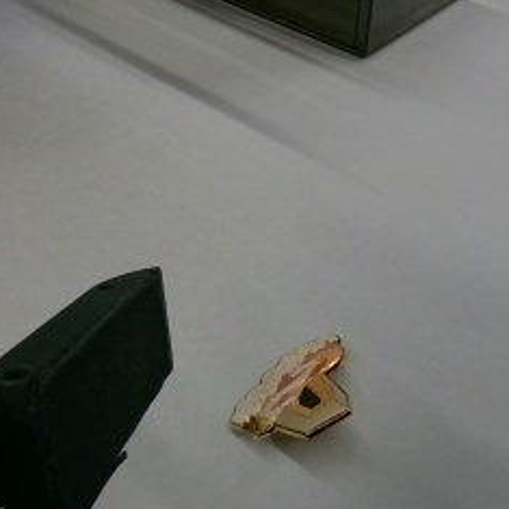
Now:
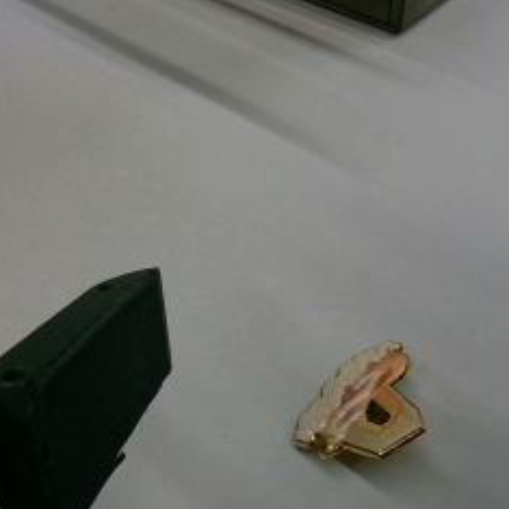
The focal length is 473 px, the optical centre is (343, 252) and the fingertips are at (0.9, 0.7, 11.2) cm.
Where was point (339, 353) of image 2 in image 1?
[282, 346]
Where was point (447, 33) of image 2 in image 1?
[411, 58]
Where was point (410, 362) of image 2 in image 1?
[345, 354]
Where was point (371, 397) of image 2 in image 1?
[305, 384]
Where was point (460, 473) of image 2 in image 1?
[386, 457]
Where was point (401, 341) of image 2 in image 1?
[340, 334]
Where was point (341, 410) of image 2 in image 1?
[276, 395]
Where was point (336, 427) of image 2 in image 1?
[270, 411]
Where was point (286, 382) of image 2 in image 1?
[230, 371]
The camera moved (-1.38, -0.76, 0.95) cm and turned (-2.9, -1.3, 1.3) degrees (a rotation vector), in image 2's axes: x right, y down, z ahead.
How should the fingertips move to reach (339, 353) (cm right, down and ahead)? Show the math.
In image 1: (282, 346)
Lens distortion: small
Corrected for the turn = (282, 346) rotated by (2.9, 1.3, -1.3) degrees = (295, 322)
Disparity in x = 295 − 339 = -44 px
Pixels from centre = 295 − 343 = -48 px
Depth = (focal length × move right − pixels from centre × move ahead) ÷ disparity = (473 × (-1.38) − (-48) × 0.95) ÷ (-44) = (-652.74 − (-45.6)) ÷ (-44) = -607.14 ÷ (-44) = 13.8 cm
Right of the camera = (x − centre x) × depth ÷ focal length = (339 − 343) × 13.8 ÷ 473 = -0.1 cm
Down from the camera = (y − centre y) × depth ÷ focal length = (353 − 252) × 13.8 ÷ 473 = 2.9 cm
From the fingertips = (right, down, depth) − fingertips = (-0.1, 2.9, 13.8) − (0.9, 0.7, 11.2) = (-1.0, 2.2, 2.6) cm
Between the fingers? no
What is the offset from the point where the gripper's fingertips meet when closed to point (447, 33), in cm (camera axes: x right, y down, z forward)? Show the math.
In image 1: (411, 58)
Lens distortion: small
Corrected for the turn = (411, 58) rotated by (2.9, 1.3, -1.3) degrees = (419, 27)
Disparity in x = 419 − 447 = -28 px
Pixels from centre = 419 − 343 = 76 px
Depth = (focal length × move right − pixels from centre × move ahead) ÷ disparity = (473 × (-1.38) − 76 × 0.95) ÷ (-28) = (-652.74 − 72.2) ÷ (-28) = -724.94 ÷ (-28) = 25.9 cm
Right of the camera = (x − centre x) × depth ÷ focal length = (447 − 343) × 25.9 ÷ 473 = 5.7 cm
Down from the camera = (y − centre y) × depth ÷ focal length = (33 − 252) × 25.9 ÷ 473 = -12.0 cm
From the fingertips = (right, down, depth) − fingertips = (5.7, -12.0, 25.9) − (0.9, 0.7, 11.2) = (4.8, -12.7, 14.7) cm
Between the fingers? no
